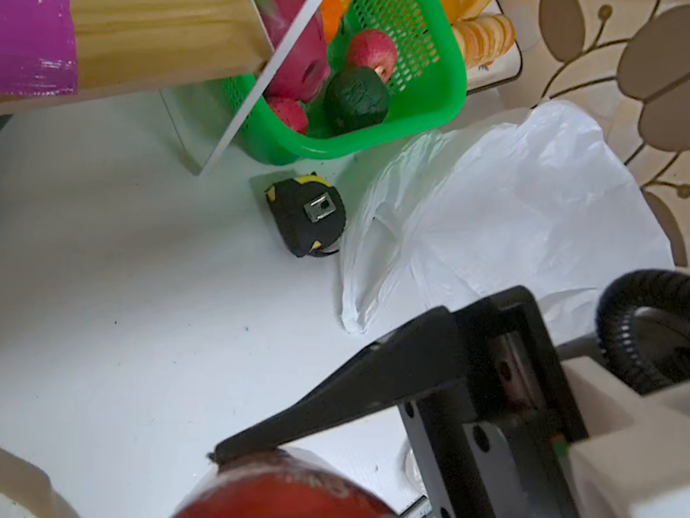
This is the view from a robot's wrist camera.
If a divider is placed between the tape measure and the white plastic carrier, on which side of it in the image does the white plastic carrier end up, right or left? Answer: right
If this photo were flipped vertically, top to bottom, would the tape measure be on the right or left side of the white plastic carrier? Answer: left
